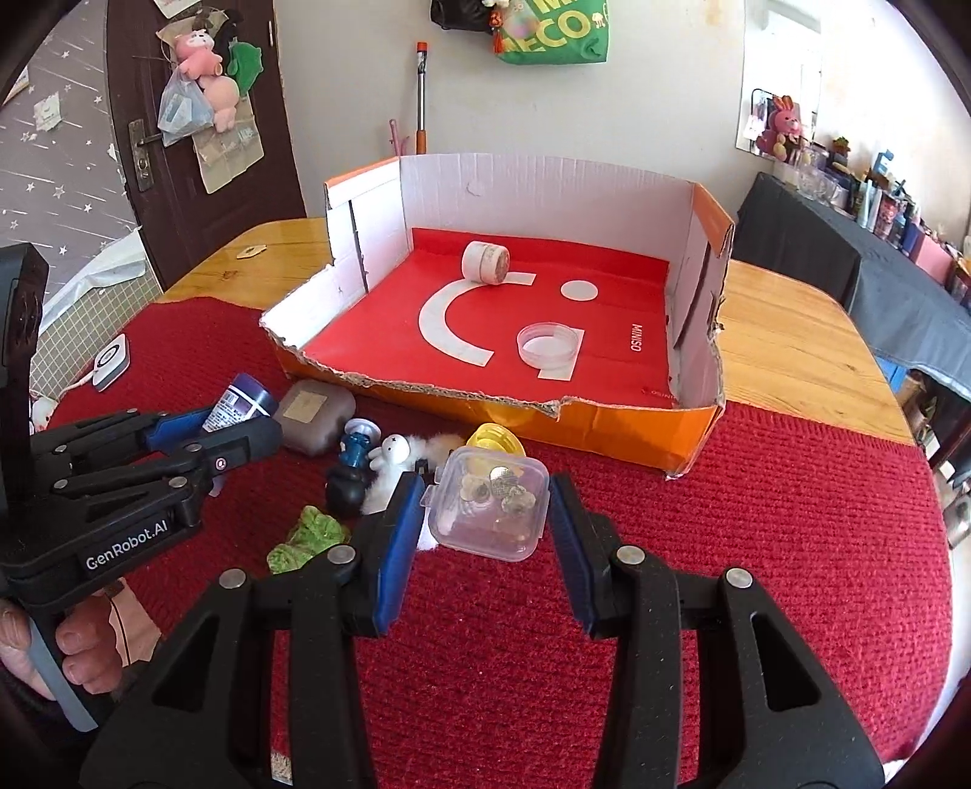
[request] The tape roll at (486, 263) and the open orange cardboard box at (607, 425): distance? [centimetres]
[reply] 19.2 cm
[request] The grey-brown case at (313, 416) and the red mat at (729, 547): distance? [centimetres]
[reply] 23.8 cm
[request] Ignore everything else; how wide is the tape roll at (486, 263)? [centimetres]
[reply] 4.1 cm
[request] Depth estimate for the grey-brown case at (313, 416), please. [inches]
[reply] 7.9 in
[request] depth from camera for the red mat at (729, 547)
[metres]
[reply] 0.147 m
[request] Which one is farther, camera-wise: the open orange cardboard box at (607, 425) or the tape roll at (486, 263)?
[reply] The tape roll
